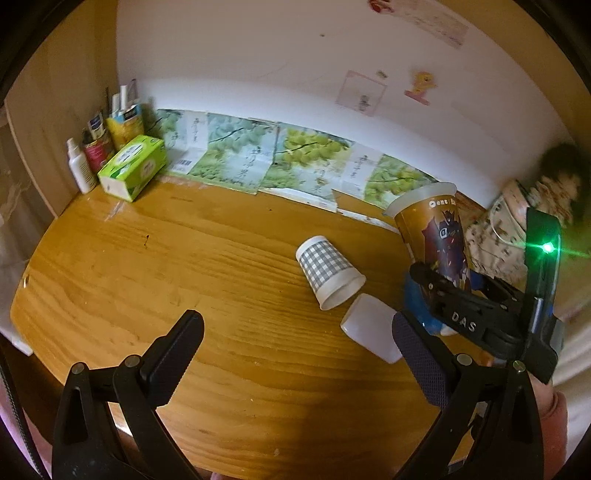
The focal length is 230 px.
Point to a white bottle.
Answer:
(79,166)

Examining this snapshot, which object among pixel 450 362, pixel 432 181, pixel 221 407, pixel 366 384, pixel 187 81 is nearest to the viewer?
pixel 450 362

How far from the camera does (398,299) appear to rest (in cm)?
33.9

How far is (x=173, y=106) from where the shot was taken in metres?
0.372

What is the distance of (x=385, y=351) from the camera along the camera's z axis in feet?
0.814

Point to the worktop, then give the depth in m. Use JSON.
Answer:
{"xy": [185, 258], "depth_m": 0.307}

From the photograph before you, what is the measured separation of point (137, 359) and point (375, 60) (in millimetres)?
434

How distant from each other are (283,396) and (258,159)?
0.437 m

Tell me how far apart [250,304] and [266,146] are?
0.317 meters

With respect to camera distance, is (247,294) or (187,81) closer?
(247,294)

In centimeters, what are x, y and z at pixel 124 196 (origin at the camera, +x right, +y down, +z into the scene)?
(-32.0, -9.3, 33.0)

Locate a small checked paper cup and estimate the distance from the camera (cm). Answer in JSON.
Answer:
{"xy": [331, 271], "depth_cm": 27.1}

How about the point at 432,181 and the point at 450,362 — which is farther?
the point at 432,181

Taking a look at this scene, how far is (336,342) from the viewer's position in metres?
0.283

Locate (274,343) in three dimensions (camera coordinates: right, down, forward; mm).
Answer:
(-26, 123, 268)

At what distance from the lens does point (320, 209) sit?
416 mm

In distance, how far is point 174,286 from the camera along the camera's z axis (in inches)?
11.03

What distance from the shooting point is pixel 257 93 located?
344 mm

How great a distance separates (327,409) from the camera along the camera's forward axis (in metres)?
0.229

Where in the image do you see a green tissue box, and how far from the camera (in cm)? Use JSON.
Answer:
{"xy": [133, 166], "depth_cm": 31.0}

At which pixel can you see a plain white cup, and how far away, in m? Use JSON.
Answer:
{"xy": [373, 328], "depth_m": 0.254}

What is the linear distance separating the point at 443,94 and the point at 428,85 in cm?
3.2
